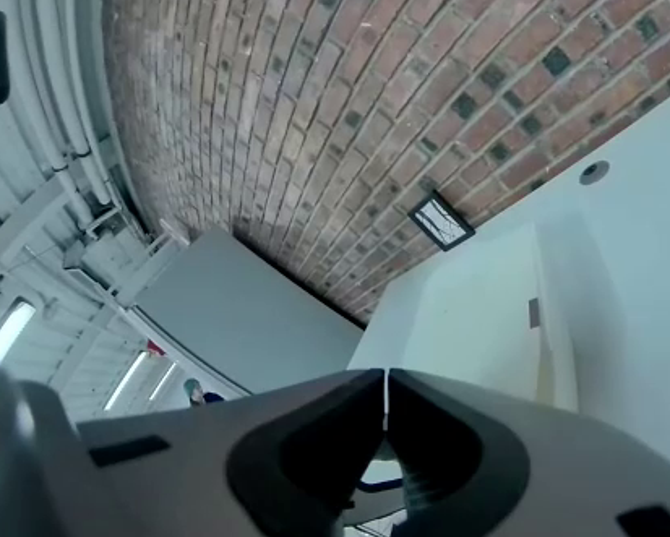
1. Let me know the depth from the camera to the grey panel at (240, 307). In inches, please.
41.1 in
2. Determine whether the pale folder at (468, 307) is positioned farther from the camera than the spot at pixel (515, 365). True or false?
true
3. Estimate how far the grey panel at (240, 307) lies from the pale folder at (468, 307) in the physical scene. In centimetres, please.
94.3 cm
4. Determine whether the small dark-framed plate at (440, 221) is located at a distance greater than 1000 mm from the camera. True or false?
false
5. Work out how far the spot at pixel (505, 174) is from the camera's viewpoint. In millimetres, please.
417 mm
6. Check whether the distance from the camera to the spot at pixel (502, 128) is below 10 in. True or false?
false
